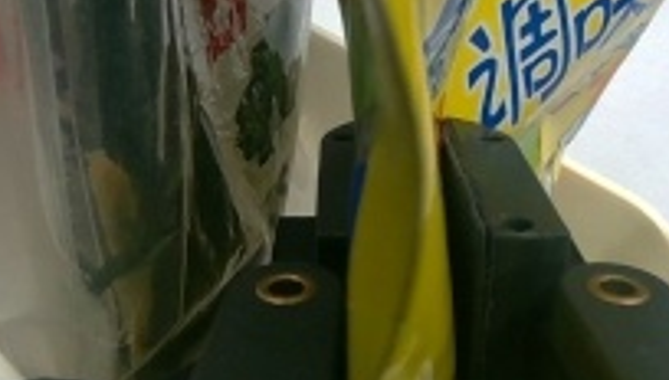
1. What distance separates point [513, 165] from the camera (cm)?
9.3 cm
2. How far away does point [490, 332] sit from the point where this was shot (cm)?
8.1 cm
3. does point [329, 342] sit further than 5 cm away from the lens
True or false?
True
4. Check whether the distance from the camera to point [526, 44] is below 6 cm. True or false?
False
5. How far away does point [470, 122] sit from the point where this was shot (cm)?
10.3 cm
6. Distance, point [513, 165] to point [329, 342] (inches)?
1.5 in
